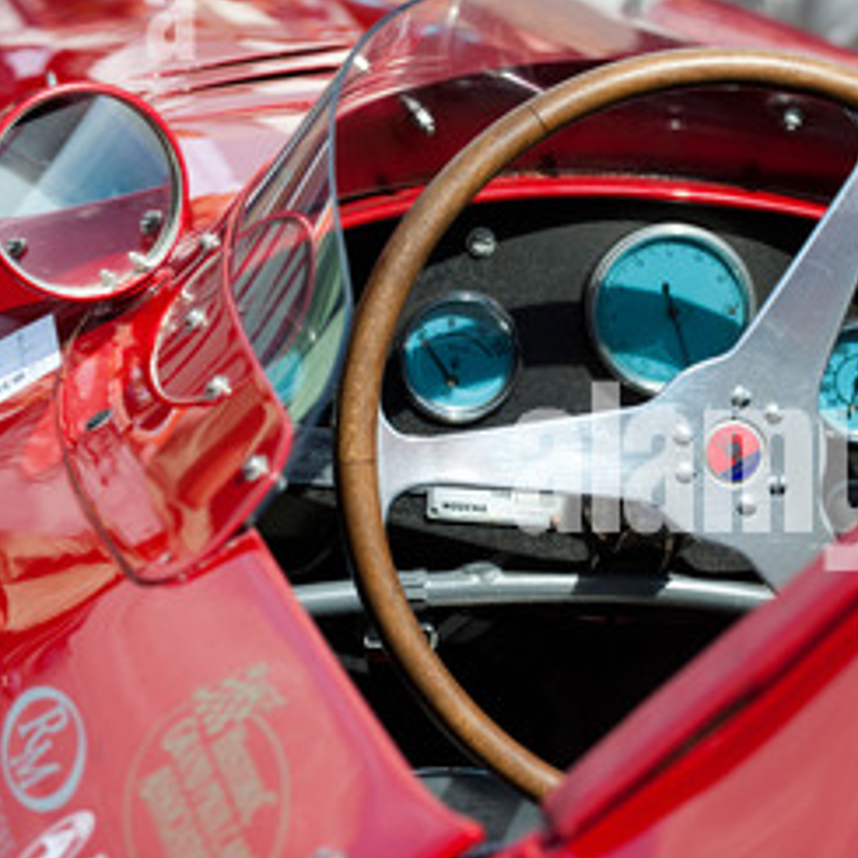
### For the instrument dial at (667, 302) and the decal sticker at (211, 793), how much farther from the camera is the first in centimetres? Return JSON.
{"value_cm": 37}

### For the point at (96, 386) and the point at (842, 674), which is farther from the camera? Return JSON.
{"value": "point at (96, 386)"}

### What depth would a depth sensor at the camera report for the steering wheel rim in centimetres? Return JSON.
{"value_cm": 141}

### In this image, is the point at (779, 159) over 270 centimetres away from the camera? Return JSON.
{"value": false}

